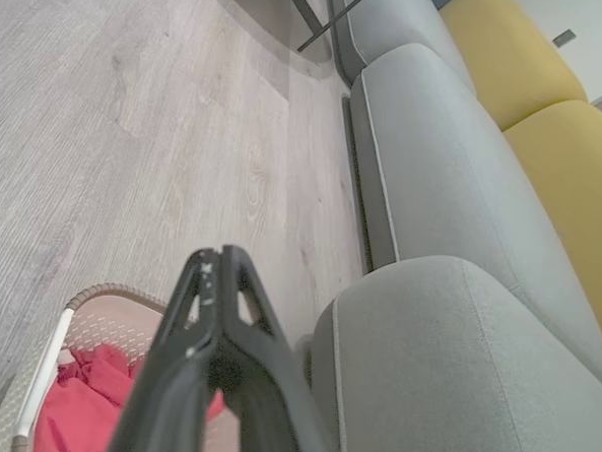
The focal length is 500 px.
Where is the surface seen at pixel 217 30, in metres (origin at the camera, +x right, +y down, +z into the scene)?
(-0.235, -0.554, 1.351)

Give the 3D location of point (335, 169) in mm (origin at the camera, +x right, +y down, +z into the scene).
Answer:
(99, -175, 1513)

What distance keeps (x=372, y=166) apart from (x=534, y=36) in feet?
4.721

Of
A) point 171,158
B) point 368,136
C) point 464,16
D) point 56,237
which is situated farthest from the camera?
point 464,16

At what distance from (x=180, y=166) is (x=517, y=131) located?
1664 millimetres

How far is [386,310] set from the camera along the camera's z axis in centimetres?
79.7

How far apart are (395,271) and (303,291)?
25.7 centimetres

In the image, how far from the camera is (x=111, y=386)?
51.6 cm

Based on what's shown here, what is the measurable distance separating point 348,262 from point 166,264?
1.933ft

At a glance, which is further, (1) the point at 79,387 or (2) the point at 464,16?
(2) the point at 464,16

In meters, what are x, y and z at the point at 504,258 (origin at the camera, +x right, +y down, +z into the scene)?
(0.410, 0.064, 1.080)

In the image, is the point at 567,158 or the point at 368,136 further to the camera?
the point at 567,158

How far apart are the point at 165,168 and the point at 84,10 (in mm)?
375

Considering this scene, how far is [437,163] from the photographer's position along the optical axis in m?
1.344

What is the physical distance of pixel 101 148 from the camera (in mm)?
771

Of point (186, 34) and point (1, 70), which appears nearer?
point (1, 70)

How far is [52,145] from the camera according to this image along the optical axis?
2.279ft

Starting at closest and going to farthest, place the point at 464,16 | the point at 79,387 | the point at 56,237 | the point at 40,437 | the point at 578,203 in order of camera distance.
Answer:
1. the point at 40,437
2. the point at 79,387
3. the point at 56,237
4. the point at 578,203
5. the point at 464,16

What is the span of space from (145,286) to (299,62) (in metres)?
1.271

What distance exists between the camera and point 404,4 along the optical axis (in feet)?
6.640

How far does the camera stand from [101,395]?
50.5 cm

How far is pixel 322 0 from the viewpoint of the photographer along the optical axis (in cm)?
250.2

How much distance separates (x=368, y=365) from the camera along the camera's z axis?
76.0 centimetres
